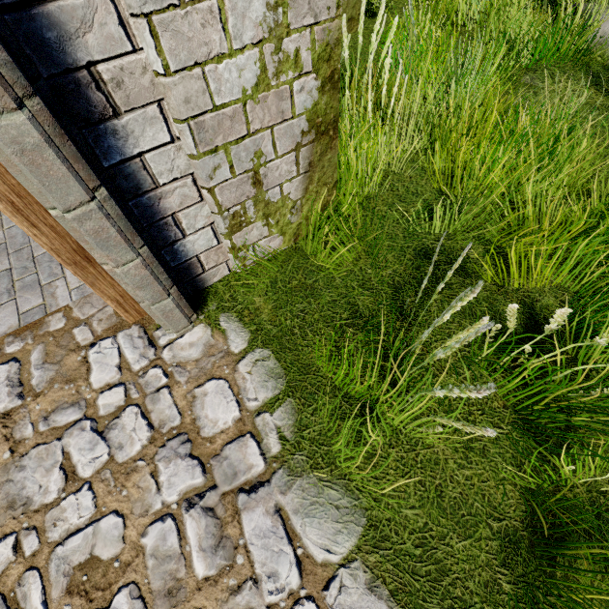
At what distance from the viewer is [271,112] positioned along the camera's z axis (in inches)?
64.8

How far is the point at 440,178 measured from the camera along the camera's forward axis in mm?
2897

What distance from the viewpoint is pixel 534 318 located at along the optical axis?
2131 millimetres

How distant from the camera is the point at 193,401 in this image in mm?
1932

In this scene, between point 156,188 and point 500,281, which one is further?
point 500,281

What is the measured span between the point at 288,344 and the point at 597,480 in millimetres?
1812

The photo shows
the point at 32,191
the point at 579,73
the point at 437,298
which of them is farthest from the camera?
the point at 579,73

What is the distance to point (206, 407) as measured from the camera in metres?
1.91

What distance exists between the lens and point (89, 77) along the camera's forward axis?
3.89ft

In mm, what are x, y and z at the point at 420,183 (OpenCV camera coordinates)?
(1077, -1131, 2879)

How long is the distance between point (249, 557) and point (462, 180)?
324 centimetres

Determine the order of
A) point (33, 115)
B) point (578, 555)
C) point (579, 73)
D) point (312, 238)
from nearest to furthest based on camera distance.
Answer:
point (33, 115)
point (578, 555)
point (312, 238)
point (579, 73)

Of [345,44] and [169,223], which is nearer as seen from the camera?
[169,223]

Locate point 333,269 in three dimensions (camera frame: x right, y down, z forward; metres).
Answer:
(0.23, -0.27, 2.38)

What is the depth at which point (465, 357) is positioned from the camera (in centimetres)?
196

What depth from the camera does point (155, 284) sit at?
173 centimetres

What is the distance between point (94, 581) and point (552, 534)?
7.35ft

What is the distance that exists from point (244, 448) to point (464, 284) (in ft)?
6.12

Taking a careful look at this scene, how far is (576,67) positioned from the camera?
3646mm

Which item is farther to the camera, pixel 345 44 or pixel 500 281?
pixel 345 44

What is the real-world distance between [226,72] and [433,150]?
2454 mm

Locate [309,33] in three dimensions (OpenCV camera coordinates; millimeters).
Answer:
(26, -1305, 1480)

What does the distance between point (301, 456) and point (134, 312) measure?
1.51 meters
